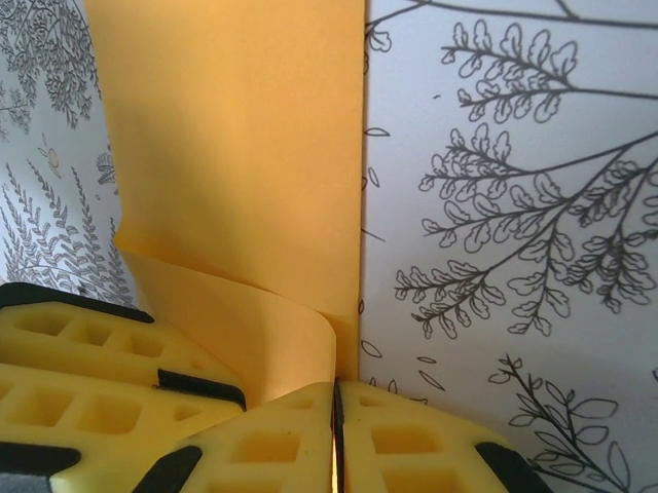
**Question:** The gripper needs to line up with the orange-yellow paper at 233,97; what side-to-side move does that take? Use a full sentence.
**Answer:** Measured sideways from the fingers, the position of the orange-yellow paper at 233,97 is 0.9 in left.

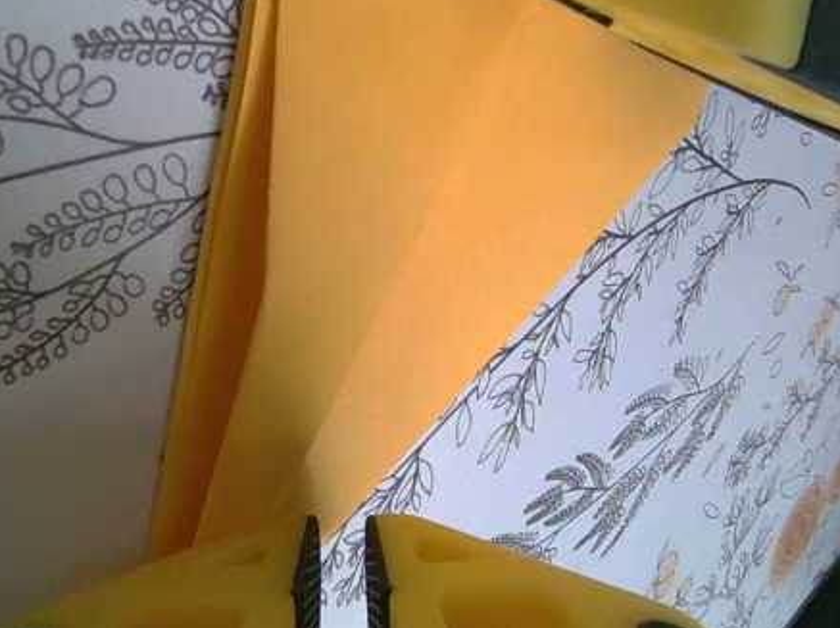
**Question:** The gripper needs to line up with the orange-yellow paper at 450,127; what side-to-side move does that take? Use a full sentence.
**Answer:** Measured sideways from the fingers, the position of the orange-yellow paper at 450,127 is 0.5 in right.

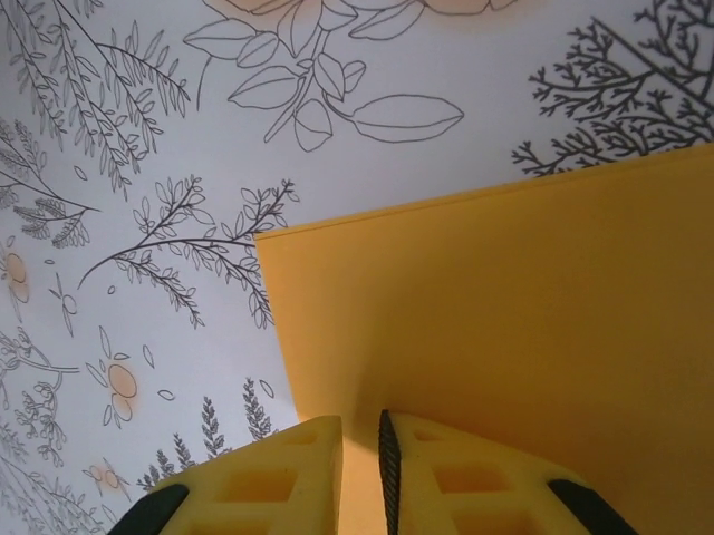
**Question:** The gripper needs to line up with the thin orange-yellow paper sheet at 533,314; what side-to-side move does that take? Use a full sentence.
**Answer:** Measured sideways from the fingers, the position of the thin orange-yellow paper sheet at 533,314 is 1.1 in right.

